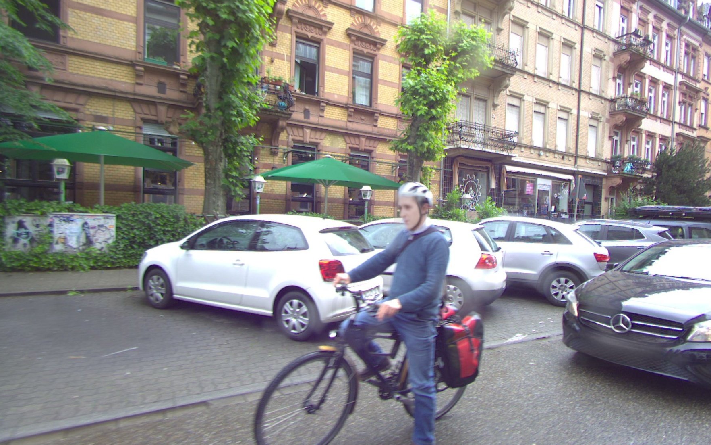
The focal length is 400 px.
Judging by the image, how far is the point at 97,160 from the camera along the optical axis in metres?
11.4

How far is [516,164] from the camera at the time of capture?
2026 cm

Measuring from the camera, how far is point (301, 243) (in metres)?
4.82

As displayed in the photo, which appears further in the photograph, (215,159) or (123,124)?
(123,124)

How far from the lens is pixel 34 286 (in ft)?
21.1

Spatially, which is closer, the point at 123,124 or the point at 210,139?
the point at 210,139

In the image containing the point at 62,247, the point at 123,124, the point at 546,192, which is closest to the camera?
the point at 62,247

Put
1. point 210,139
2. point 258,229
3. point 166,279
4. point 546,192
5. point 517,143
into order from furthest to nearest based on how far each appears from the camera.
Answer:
point 546,192
point 517,143
point 210,139
point 166,279
point 258,229

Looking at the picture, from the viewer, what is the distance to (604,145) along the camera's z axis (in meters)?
24.5

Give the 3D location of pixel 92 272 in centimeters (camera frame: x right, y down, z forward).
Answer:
(-514, 95, 790)

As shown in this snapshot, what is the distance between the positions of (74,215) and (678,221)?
14.5m

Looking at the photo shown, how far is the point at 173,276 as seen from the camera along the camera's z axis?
569 cm

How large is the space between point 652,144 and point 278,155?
2747cm

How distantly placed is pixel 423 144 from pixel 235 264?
7.96 m

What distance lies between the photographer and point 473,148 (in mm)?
17720

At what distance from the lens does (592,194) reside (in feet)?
79.3

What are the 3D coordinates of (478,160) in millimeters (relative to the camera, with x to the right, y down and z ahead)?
(5900, -2815, 18773)

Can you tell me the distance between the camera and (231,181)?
35.4ft

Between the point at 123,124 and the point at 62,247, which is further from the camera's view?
the point at 123,124

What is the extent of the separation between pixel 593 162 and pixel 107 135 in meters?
25.0

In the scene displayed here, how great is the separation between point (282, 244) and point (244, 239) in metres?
0.63

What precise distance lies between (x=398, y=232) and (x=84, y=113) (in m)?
12.2

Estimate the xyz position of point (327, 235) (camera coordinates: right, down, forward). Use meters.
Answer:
(-0.35, 0.16, 5.05)
